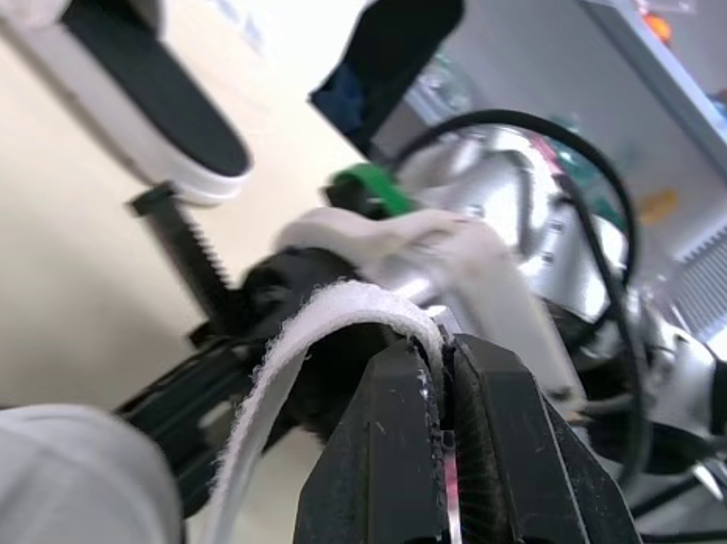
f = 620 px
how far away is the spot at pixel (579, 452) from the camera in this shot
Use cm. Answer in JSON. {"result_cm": 6.8}
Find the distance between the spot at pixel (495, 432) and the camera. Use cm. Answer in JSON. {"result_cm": 6.8}
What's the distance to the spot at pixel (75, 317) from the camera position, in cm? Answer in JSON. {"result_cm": 22.8}
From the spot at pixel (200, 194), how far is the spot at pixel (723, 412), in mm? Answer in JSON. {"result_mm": 301}
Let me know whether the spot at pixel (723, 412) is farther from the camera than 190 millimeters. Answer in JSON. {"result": true}
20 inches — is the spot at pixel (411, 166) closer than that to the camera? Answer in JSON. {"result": true}
